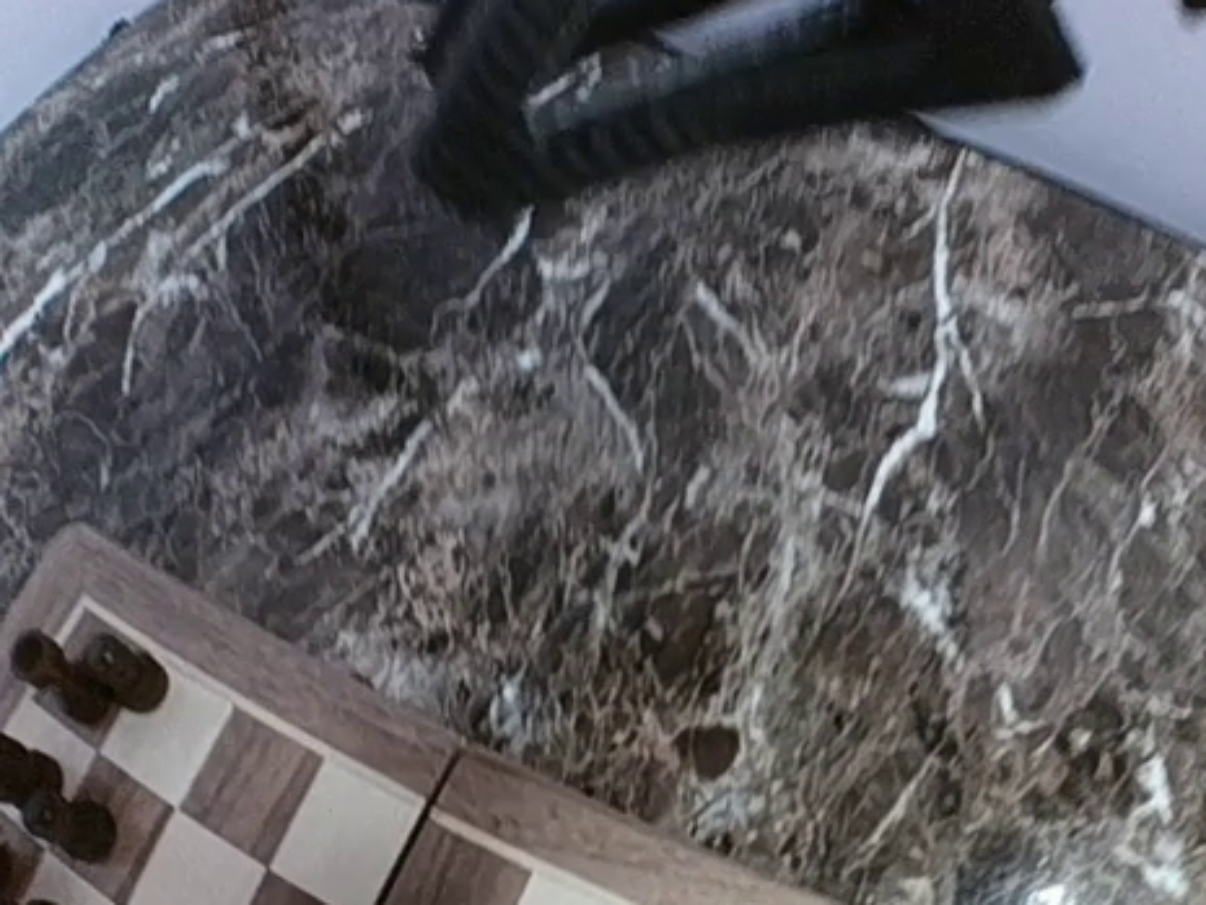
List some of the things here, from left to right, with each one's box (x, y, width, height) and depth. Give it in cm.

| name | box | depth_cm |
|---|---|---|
| dark brown chess piece | [10, 630, 104, 96] | 16.7 |
| dark brown chess piece | [21, 791, 96, 73] | 16.8 |
| dark brown chess piece | [78, 633, 91, 80] | 18.3 |

